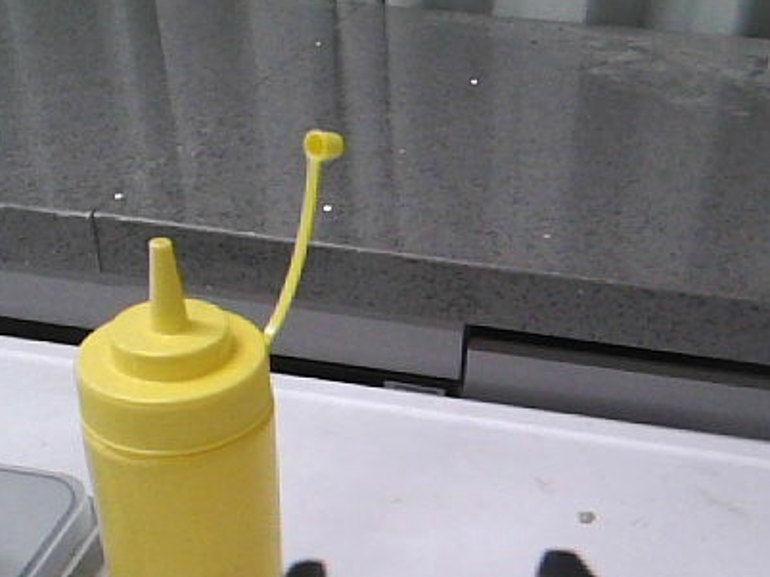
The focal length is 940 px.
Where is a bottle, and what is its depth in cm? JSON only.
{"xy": [175, 376], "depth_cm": 29.2}
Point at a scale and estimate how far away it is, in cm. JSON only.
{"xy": [4, 535], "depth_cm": 40.9}
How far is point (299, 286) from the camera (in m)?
0.550
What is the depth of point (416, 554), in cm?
46.6
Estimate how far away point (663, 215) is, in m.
0.592
